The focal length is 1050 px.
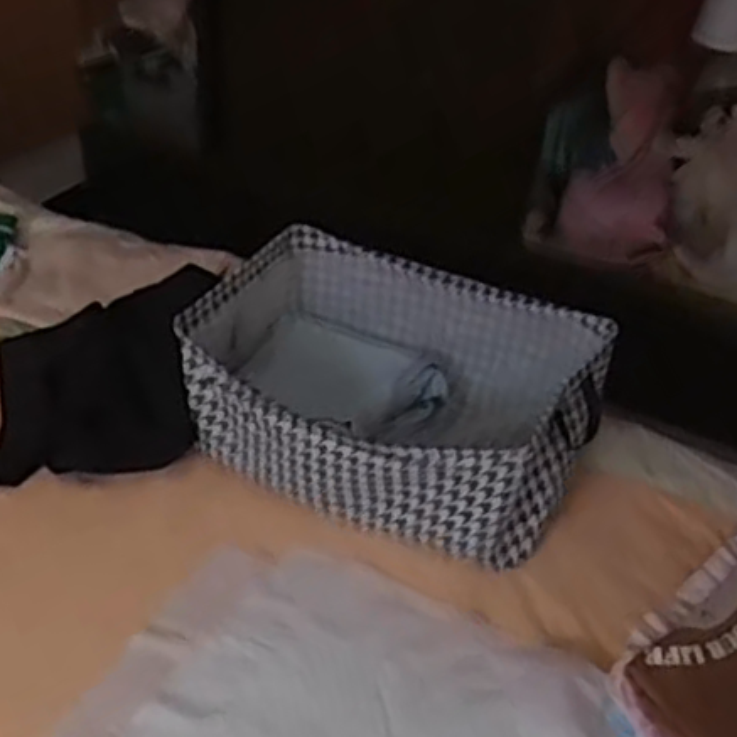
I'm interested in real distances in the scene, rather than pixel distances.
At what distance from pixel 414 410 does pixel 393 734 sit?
19.65 inches

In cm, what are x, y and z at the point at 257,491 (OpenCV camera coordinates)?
(-13.9, 15.4, 131.1)

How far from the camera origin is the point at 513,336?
58.84 inches

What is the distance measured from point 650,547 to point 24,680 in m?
0.78

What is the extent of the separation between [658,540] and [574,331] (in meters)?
0.30

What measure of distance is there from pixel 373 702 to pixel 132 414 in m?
0.48

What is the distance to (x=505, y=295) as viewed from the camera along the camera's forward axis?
146.5cm

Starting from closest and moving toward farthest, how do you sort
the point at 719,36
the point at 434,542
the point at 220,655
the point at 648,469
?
the point at 220,655 → the point at 434,542 → the point at 648,469 → the point at 719,36

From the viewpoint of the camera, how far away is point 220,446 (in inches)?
52.79

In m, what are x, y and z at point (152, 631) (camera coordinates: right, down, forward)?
(-0.235, 0.287, 1.141)

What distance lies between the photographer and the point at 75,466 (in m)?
1.33

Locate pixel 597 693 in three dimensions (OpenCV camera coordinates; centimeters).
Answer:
(24.0, 34.1, 108.2)

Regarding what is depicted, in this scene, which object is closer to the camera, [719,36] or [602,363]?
[602,363]

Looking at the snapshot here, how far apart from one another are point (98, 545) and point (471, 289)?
613 millimetres

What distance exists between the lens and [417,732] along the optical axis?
1045 millimetres

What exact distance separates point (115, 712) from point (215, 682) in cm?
10.2

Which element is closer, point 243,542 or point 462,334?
point 243,542

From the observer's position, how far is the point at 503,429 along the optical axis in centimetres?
155.0

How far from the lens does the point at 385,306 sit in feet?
5.12

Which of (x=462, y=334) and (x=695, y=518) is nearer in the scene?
(x=695, y=518)

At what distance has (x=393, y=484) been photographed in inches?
48.55

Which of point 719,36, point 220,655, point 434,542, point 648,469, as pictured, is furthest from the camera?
point 719,36

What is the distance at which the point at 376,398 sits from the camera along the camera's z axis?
138.7 cm
